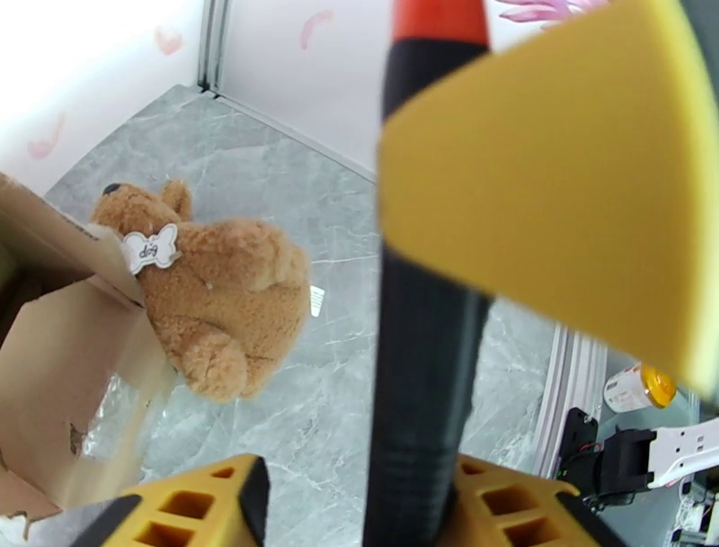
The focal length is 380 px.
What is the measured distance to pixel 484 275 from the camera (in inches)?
1.39

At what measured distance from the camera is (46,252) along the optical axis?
182 mm

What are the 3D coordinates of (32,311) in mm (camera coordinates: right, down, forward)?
(-171, 16, 144)

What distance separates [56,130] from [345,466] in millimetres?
507

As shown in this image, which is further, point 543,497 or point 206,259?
point 206,259

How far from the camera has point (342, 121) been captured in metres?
0.54

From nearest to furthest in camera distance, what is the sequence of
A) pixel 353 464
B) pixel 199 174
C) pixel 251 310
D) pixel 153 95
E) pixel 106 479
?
pixel 106 479 < pixel 251 310 < pixel 353 464 < pixel 199 174 < pixel 153 95

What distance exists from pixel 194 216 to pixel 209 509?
395 mm

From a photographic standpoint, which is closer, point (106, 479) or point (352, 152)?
point (106, 479)

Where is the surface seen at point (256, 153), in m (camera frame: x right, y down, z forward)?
(-0.126, -0.171, 0.476)

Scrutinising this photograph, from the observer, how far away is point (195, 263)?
25.3 cm

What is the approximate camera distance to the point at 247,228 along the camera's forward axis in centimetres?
23.4

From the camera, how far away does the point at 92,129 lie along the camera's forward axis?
15.04 inches

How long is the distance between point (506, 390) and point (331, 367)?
0.722ft

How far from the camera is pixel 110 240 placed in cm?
13.4

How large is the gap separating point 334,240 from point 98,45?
1.308 ft

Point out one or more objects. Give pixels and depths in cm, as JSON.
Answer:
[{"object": "yellow-lidded jar", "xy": [638, 388], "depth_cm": 39.7}, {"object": "opened box", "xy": [62, 361], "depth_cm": 14.9}, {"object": "black-and-orange utility knife", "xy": [421, 361], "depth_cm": 4.8}, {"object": "brown teddy bear", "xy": [215, 297], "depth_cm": 26.3}]

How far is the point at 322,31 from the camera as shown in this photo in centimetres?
43.3
